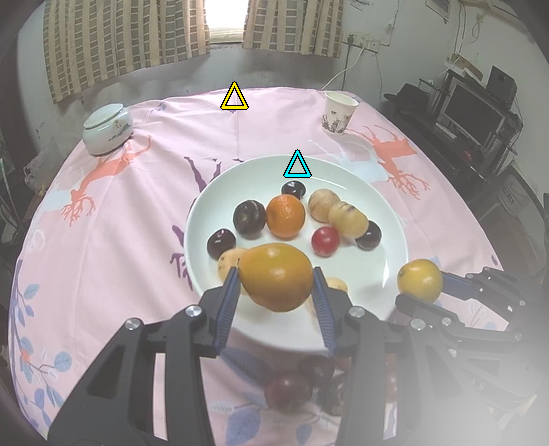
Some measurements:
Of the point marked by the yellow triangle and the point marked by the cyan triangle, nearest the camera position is the point marked by the cyan triangle.
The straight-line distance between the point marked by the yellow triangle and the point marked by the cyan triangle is 350 mm.
